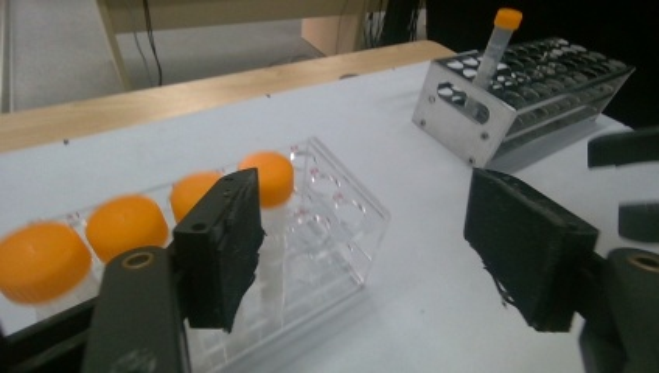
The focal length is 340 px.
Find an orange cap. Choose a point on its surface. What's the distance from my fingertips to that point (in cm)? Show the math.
Where the fingertips would meet: at (359, 192), depth ≈ 11.2 cm
Orange cap: at (44, 252), depth ≈ 9.0 cm
Forward = object depth - fingertip depth = 9.0 - 11.2 = -2.2 cm
Right of the fingertips ≈ -8.6 cm
Down from the fingertips ≈ 1.6 cm
Distance = √(forward² + right² + down²) = √((-2.2)² + (-8.6)² + 1.6²) = 9.0 cm
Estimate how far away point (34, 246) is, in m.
0.090
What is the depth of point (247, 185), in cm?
8.8
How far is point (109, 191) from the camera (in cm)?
26.2
